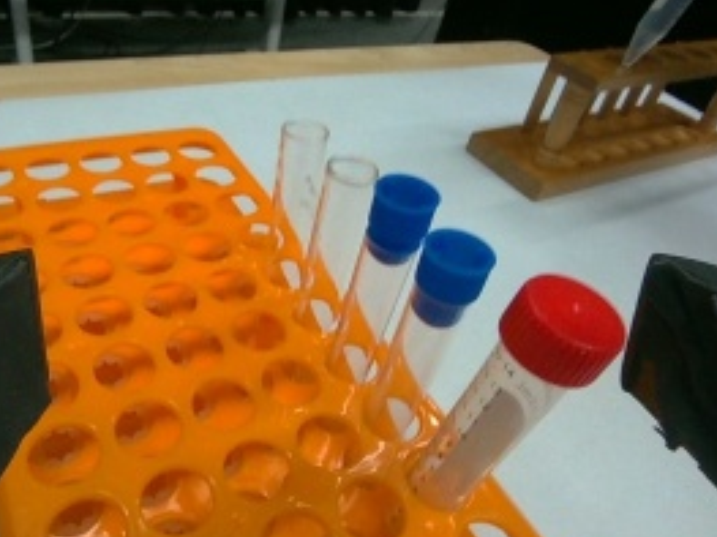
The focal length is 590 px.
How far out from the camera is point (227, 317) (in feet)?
0.636

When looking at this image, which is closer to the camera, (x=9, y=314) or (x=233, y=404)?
(x=9, y=314)

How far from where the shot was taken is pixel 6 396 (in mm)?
71

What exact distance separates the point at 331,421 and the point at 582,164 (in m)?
0.320

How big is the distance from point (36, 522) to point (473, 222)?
0.289 metres

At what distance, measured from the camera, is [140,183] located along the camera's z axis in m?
0.238

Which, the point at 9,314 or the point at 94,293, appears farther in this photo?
the point at 94,293

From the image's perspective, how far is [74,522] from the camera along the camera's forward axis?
5.36 inches

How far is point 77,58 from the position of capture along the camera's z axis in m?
1.689

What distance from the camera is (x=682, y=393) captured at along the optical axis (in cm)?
8.3

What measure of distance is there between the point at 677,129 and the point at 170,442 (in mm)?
500

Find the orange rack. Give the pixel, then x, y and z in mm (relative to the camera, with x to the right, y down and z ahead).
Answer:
(151, 374), at (-63, 32, 173)

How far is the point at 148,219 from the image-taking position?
0.738ft

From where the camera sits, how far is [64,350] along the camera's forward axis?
0.168m

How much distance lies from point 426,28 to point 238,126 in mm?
2516

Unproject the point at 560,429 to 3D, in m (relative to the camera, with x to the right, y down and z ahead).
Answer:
(0.082, 0.066, 0.260)

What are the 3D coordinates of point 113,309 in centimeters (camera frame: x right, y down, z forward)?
(-8.1, 1.4, 18.6)

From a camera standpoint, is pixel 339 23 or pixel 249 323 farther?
pixel 339 23
